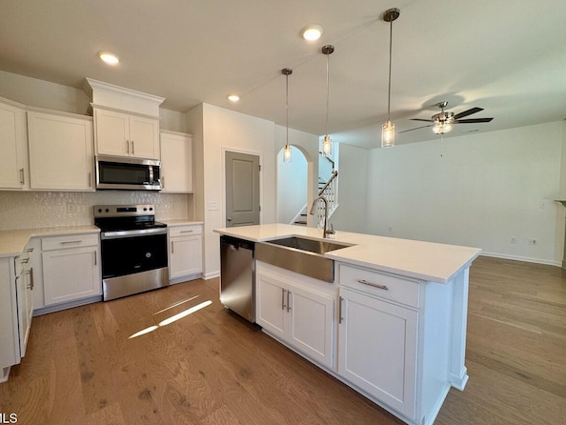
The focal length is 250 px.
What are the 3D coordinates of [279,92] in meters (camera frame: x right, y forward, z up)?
(-0.04, 3.23, 1.58)

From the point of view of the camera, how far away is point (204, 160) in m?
3.70

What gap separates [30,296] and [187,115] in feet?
10.0

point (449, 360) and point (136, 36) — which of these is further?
point (136, 36)

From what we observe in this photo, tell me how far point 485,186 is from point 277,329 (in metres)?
5.59

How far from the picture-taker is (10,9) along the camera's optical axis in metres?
1.79

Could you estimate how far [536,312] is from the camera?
9.05ft

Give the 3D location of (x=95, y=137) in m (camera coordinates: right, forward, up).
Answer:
(-2.25, 2.99, 0.90)

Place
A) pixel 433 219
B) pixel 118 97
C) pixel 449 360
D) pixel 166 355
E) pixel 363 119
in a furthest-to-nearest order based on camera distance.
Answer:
1. pixel 433 219
2. pixel 363 119
3. pixel 118 97
4. pixel 166 355
5. pixel 449 360

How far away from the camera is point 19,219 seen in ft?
9.47

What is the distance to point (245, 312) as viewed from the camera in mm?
2481

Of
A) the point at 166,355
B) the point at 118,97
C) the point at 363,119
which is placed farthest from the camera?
the point at 363,119

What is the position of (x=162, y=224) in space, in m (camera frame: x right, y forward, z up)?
(-1.67, 3.43, -0.16)

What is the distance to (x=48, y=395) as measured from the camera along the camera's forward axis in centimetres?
164

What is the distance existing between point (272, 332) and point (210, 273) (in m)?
2.01

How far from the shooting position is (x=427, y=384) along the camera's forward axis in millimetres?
1358

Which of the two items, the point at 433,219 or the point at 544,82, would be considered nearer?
the point at 544,82

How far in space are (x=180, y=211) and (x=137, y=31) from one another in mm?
2603

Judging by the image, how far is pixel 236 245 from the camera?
8.34 feet

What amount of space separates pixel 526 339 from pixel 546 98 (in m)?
3.28

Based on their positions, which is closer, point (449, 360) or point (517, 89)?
point (449, 360)

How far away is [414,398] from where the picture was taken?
133 cm

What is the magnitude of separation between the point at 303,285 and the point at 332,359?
0.53m
